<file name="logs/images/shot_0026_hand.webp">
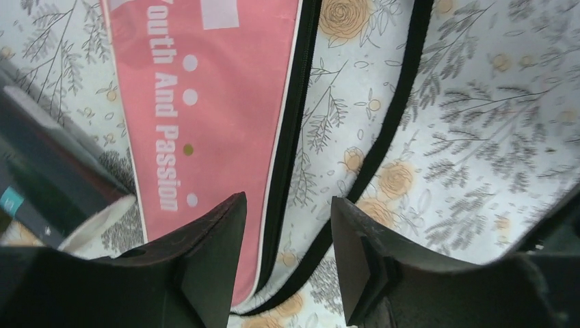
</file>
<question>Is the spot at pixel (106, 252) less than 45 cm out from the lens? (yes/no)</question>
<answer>yes</answer>
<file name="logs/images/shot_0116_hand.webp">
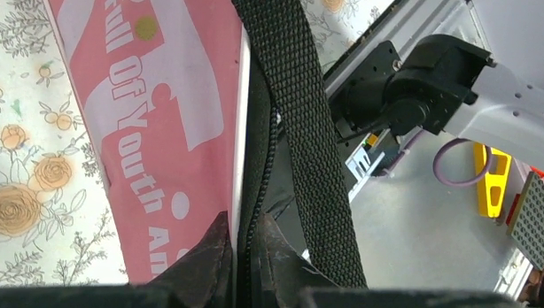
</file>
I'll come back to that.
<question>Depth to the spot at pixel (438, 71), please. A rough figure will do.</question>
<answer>36 cm</answer>
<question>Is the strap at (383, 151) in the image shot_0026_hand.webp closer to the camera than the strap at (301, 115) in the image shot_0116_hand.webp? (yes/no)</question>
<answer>no</answer>
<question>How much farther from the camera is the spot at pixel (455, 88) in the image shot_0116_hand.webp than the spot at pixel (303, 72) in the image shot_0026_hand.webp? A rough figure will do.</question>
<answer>14 cm</answer>
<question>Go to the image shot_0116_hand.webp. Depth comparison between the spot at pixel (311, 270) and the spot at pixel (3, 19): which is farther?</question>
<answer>the spot at pixel (3, 19)</answer>
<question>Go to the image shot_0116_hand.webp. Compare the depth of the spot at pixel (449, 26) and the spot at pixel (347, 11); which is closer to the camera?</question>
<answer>the spot at pixel (347, 11)</answer>
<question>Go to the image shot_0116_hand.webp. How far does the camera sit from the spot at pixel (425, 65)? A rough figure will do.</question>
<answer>36 cm</answer>
